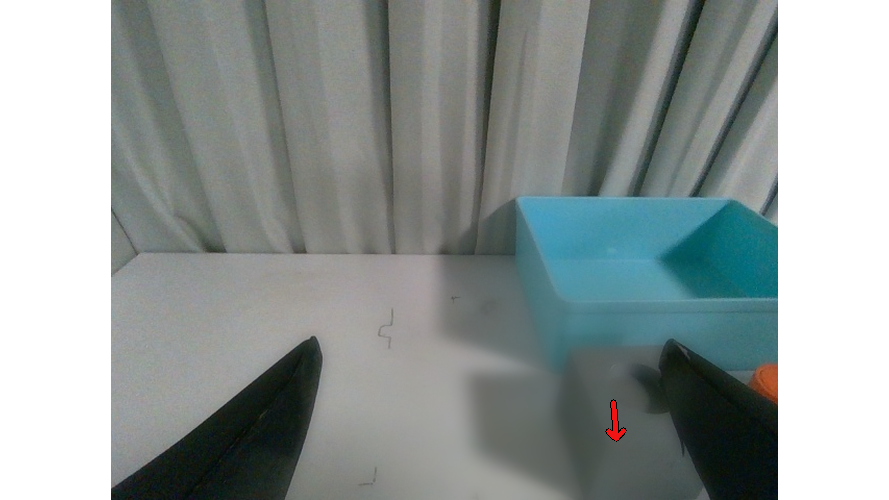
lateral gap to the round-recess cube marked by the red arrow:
10.9 cm to the right
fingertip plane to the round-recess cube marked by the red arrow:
10.4 cm
